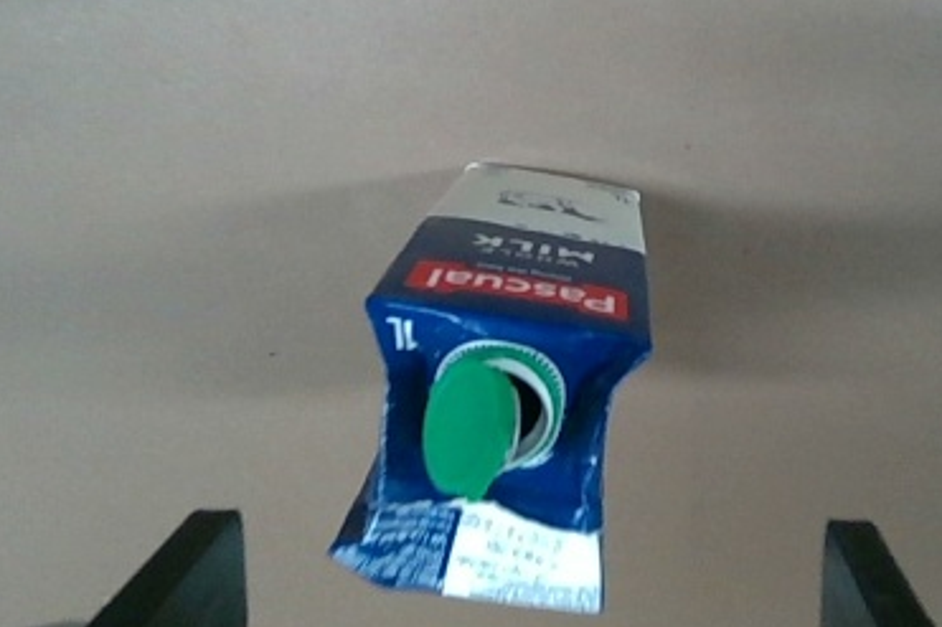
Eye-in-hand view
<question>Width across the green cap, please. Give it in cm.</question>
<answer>2.2cm.</answer>
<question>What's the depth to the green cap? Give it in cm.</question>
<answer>22.6cm.</answer>
